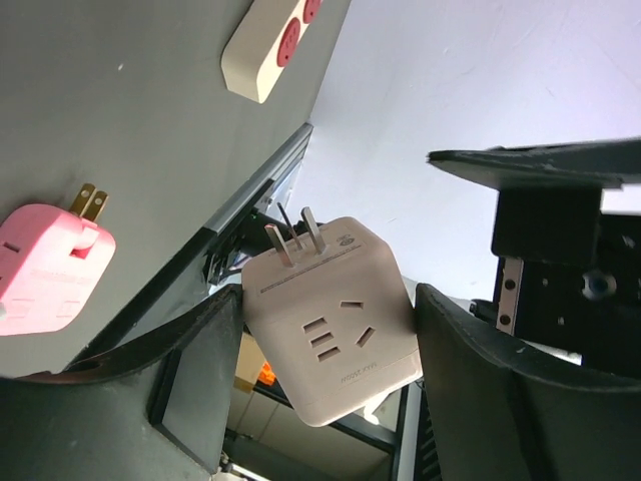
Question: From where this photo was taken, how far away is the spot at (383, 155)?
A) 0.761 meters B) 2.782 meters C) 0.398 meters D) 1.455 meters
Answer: A

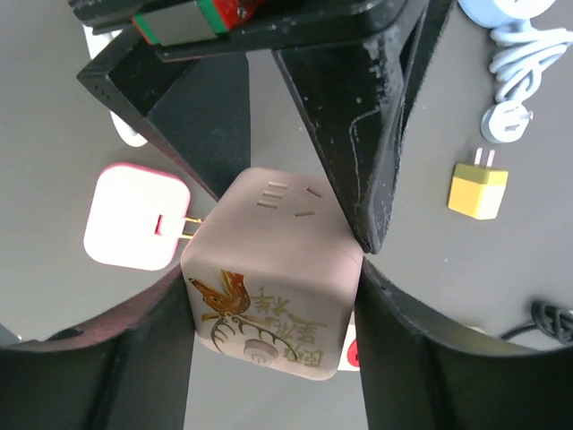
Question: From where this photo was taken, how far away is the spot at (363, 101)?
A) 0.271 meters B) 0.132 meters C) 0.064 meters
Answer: C

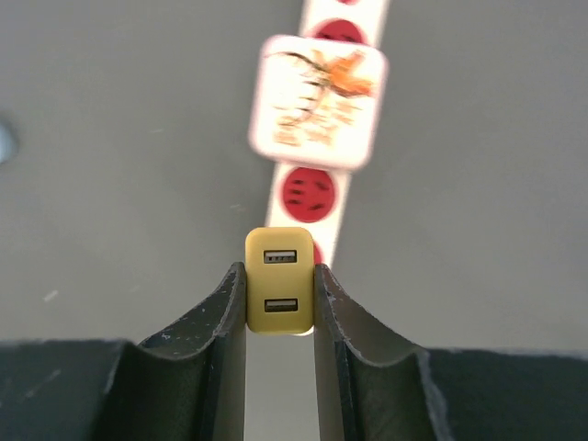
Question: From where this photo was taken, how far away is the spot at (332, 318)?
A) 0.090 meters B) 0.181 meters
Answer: A

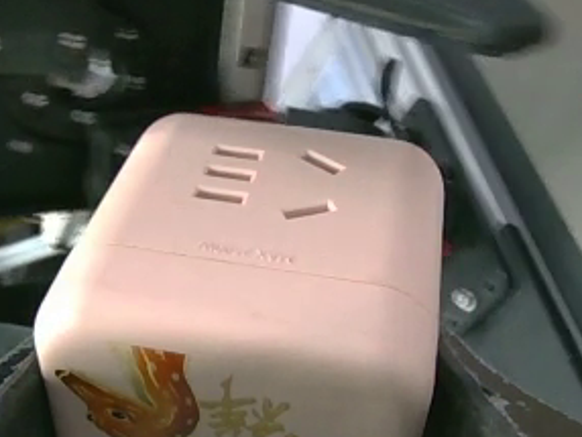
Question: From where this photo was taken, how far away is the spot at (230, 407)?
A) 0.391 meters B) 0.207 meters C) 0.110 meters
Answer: C

